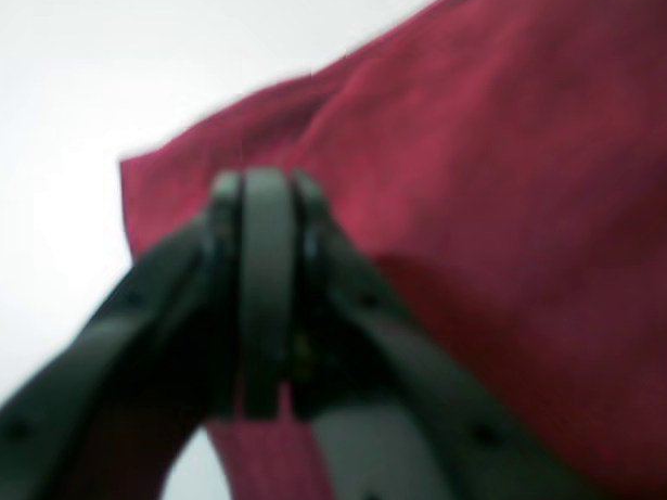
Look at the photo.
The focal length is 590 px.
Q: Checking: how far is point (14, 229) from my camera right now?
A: I'd estimate 18.8cm.
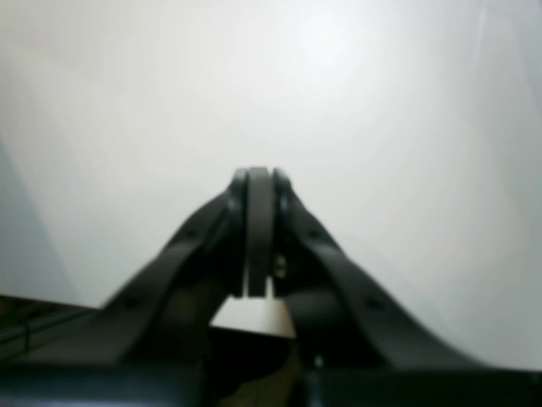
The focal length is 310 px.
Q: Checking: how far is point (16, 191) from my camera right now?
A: I'd estimate 21.4cm.
